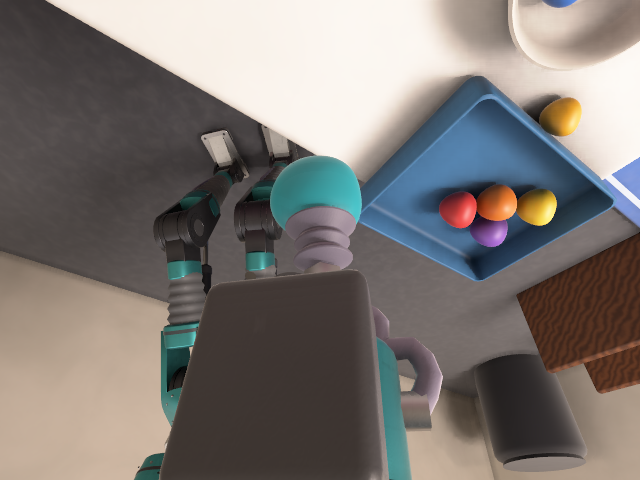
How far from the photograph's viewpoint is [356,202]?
125 millimetres

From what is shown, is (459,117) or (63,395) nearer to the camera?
(459,117)

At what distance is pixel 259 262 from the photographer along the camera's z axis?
0.800 metres

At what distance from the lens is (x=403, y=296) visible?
1.863 m

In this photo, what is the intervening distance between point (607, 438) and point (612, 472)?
17.4cm

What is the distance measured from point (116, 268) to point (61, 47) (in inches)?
40.69

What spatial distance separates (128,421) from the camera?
61.50 inches

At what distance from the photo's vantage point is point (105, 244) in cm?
159.9

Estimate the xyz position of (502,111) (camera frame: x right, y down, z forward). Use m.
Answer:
(0.144, -0.102, 0.286)

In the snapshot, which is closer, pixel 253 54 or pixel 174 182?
pixel 253 54

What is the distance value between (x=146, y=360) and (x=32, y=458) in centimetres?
51.5

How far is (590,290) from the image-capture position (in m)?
1.540

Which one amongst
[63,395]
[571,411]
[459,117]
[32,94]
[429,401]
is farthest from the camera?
[571,411]

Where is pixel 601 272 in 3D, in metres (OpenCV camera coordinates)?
(1.193, 0.138, 1.531)

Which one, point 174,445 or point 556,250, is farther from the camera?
point 556,250

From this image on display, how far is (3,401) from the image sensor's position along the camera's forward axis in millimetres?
1376

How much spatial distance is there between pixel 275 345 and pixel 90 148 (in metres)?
1.435

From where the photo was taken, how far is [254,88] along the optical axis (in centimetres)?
27.9

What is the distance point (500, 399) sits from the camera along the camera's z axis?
7.283 ft

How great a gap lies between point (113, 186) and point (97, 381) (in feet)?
2.867

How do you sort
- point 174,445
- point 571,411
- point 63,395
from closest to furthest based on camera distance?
point 174,445 → point 63,395 → point 571,411

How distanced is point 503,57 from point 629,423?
2.749 metres

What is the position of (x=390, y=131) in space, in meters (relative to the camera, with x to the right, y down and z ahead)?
(0.059, -0.091, 0.304)
